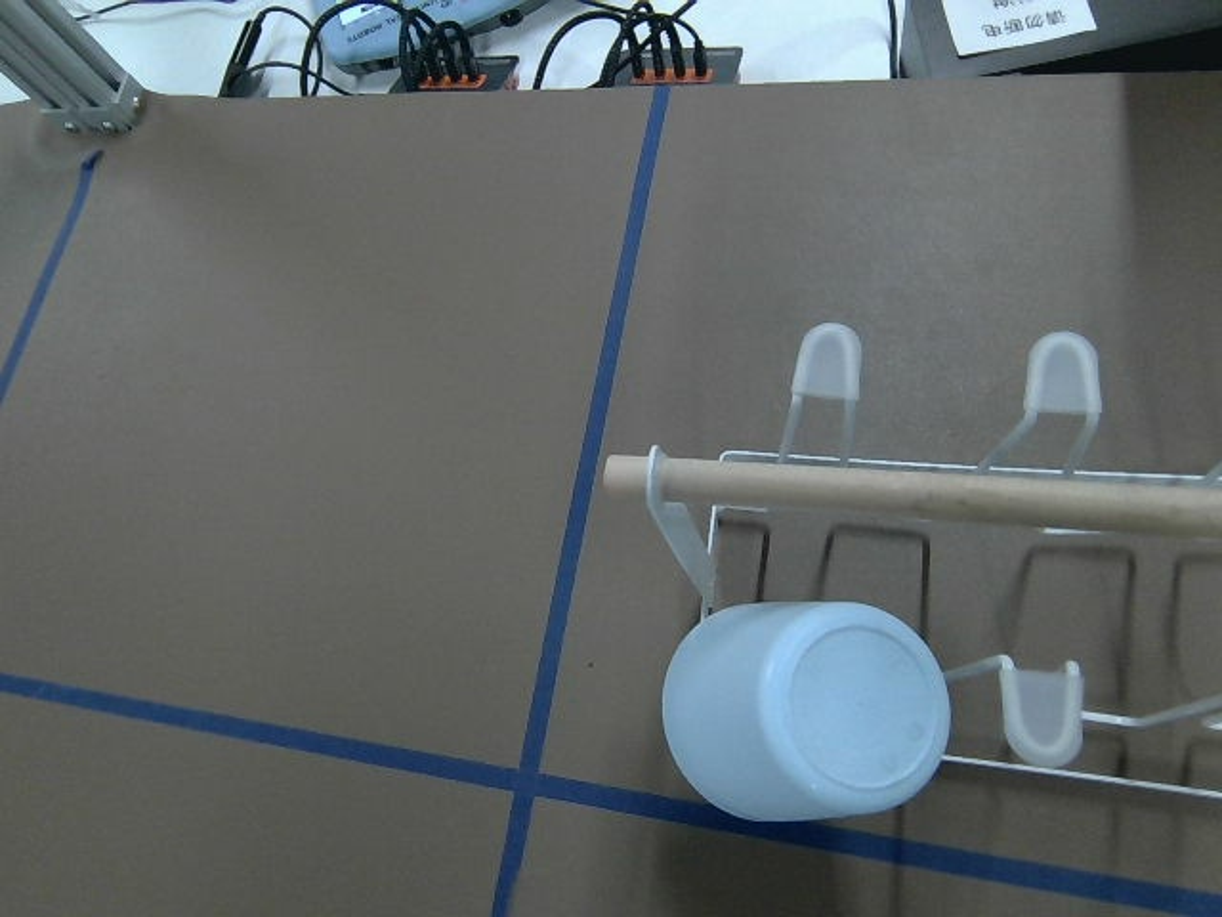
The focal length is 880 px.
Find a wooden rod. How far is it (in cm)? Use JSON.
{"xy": [1186, 511], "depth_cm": 22.5}
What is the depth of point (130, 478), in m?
0.518
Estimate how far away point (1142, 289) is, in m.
0.426
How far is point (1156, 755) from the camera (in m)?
0.357
